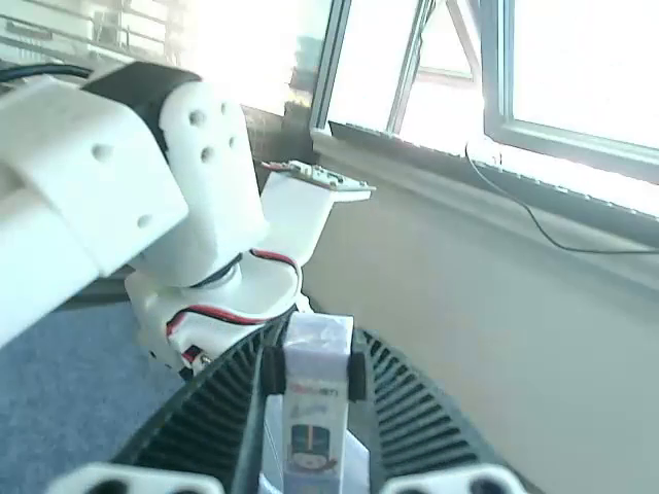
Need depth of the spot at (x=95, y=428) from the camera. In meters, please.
Somewhere near 0.429 meters.
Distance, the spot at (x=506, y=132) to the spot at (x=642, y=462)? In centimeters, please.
~61.5 centimeters
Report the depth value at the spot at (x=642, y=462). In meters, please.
About 0.414 meters.
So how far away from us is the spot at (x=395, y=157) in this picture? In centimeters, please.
Depth: 55.7 centimeters.
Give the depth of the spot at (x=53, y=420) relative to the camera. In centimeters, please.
Somewhere near 42.6 centimeters.
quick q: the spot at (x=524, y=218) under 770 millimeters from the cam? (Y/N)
Y
